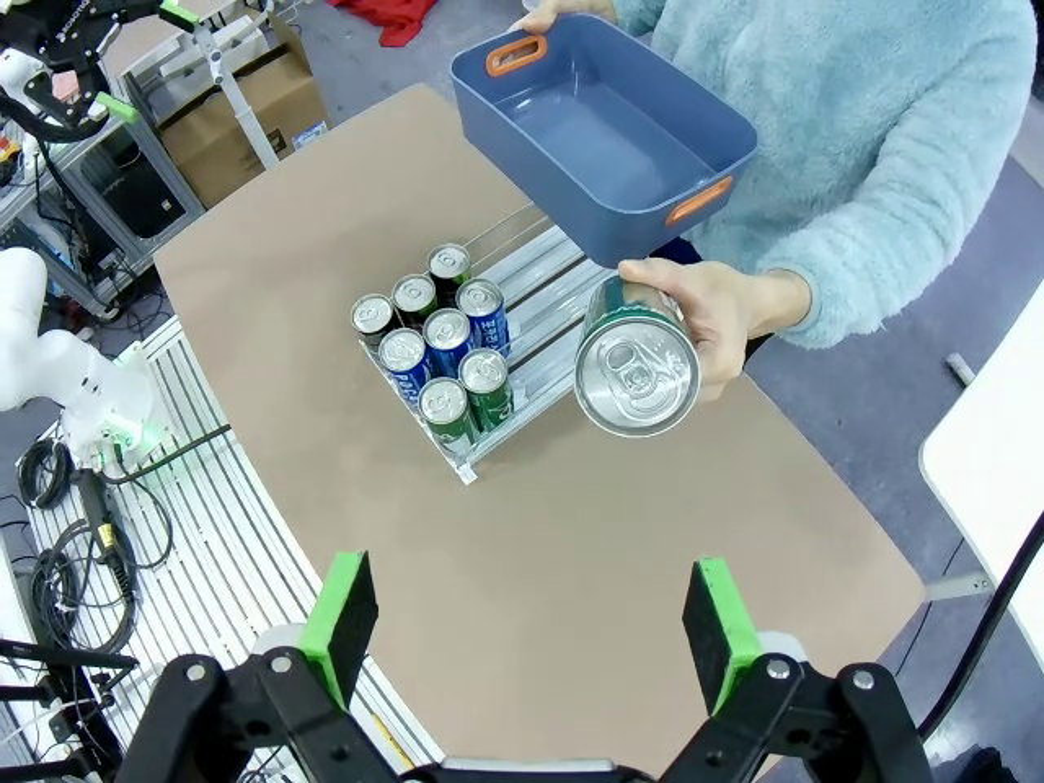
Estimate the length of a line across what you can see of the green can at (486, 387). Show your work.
Real span ≈ 4.4 cm
Edge pixels: (468, 395), (508, 380)
Span in the image = √((508 - 468)² + (395 - 380)²) = 43 px
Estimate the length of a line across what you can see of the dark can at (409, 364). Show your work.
Real span ≈ 4.6 cm
Edge pixels: (391, 376), (427, 353)
Span in the image = √((427 - 391)² + (376 - 353)²) = 43 px
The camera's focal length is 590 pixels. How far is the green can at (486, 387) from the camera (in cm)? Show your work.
Depth = focal length · real span / span in the image = 590 · 4.4 / 43 = 60.4 cm
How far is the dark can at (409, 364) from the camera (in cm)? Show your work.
Depth = focal length · real span / span in the image = 590 · 4.6 / 43 = 63.1 cm
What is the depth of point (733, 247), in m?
0.721
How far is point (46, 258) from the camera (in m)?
1.442
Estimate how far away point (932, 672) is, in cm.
135.4
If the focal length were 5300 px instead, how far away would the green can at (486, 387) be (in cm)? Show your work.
Depth = focal length · real span / span in the image = 5300 · 4.4 / 43 = 542.3 cm
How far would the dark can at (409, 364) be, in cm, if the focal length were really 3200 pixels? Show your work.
Depth = focal length · real span / span in the image = 3200 · 4.6 / 43 = 342.3 cm
